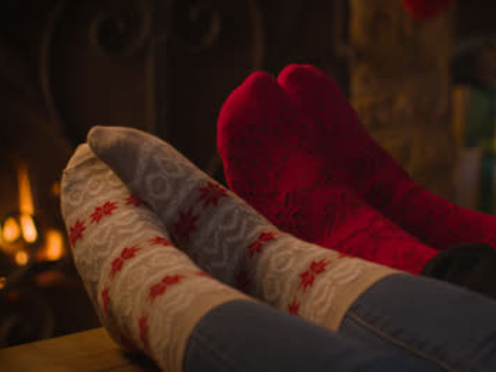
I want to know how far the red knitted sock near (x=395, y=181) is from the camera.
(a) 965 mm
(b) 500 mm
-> (a) 965 mm
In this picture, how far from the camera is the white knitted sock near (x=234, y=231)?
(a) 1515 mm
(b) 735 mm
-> (b) 735 mm
